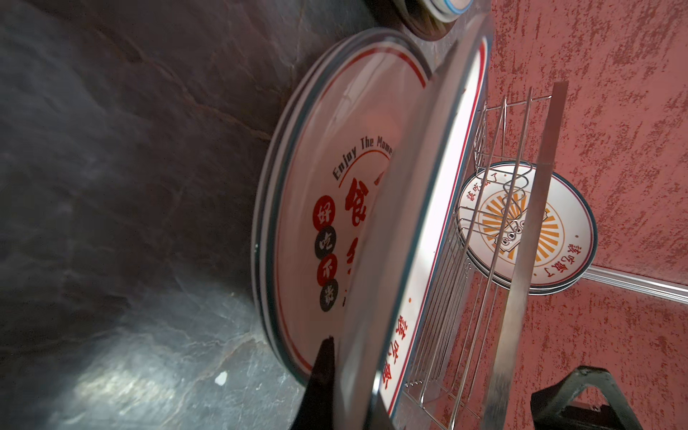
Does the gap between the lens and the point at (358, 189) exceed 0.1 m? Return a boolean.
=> True
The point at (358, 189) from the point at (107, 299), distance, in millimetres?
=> 119
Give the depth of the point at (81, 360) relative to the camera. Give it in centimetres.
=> 7
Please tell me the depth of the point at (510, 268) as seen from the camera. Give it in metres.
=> 0.34
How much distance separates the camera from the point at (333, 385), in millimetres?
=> 70
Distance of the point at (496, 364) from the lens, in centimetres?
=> 20
